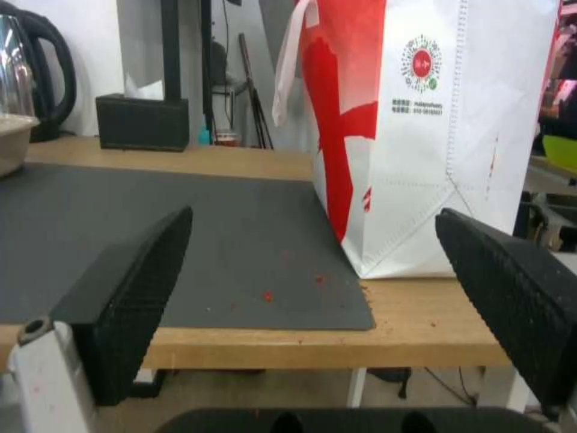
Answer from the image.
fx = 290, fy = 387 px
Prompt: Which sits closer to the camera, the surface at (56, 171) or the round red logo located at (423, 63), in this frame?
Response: The round red logo located at (423, 63).

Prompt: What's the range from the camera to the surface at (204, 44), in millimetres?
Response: Around 1305 millimetres.

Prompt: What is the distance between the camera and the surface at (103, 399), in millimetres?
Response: Roughly 71 millimetres from the viewpoint.

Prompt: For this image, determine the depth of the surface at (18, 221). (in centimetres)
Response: Depth: 40.1 centimetres.

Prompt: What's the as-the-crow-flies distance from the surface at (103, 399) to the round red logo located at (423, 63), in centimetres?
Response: My estimate is 34.0 centimetres.

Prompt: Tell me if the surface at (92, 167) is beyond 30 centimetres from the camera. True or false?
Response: True.

